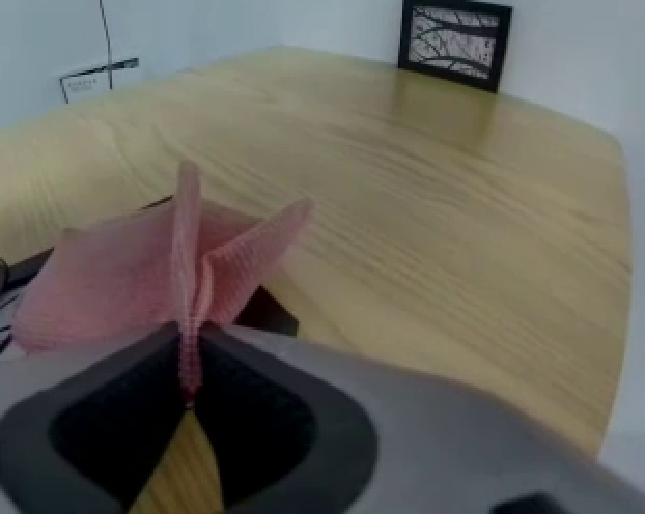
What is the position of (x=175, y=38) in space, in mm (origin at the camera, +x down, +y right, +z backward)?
(-657, -400, -715)

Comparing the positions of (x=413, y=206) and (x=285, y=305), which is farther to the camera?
(x=413, y=206)

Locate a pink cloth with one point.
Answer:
(125, 270)

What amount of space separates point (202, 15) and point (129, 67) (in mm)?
364

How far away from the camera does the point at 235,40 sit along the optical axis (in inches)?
23.49

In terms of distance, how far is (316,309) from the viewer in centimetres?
14.8

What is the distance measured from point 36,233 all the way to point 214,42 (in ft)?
2.403

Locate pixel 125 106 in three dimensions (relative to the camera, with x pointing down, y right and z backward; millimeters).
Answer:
(-179, -230, -295)

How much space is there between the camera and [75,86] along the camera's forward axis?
65.0cm

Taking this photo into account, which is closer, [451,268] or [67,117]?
[451,268]

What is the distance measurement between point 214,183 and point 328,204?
0.079 m

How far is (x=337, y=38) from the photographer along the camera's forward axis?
0.470 metres

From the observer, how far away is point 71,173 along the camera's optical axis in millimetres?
192

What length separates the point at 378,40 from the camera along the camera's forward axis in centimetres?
43.4

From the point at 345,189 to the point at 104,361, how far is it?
0.177 m

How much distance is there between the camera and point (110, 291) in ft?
0.384

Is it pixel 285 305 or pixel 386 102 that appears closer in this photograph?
pixel 285 305

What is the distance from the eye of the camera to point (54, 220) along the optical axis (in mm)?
154
